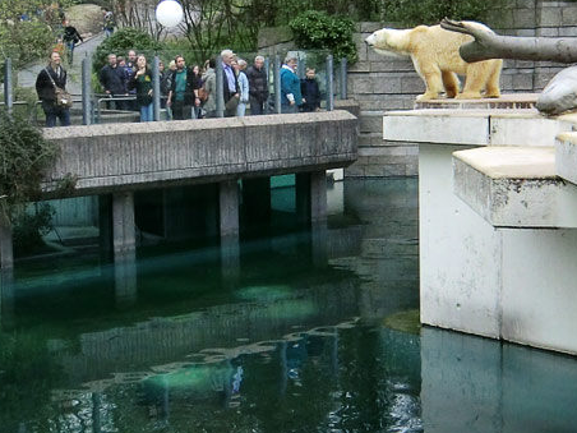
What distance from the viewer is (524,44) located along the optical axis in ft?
27.1

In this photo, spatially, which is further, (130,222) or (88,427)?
(130,222)

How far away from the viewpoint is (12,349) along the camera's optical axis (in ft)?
36.2

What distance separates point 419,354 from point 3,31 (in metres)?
9.08

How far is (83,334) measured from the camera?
38.2 feet

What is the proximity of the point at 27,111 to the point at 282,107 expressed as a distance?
5.48 metres

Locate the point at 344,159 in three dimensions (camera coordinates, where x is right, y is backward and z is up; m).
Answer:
(0.97, -18.98, 1.00)

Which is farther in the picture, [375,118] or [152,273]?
[375,118]

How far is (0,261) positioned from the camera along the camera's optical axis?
14.9 m

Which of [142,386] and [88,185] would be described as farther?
[88,185]

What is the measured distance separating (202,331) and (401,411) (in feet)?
11.8

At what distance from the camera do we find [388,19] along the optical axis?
24976mm

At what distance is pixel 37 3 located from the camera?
21167mm

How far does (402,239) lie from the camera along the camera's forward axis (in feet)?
55.1

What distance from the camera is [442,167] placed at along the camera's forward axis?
34.8 feet

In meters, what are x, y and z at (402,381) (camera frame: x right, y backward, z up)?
(0.98, -9.36, -1.40)

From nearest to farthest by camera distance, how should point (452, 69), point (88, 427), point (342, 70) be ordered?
point (88, 427) → point (452, 69) → point (342, 70)

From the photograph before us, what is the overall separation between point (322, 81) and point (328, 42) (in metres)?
2.35

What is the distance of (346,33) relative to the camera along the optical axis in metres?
24.3

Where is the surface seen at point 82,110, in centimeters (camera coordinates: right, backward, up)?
(-295, -1566, 152)

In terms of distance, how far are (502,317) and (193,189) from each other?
9.28 meters

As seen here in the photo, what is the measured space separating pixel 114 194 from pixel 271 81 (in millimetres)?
4270

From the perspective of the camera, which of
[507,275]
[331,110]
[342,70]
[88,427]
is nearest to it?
[88,427]
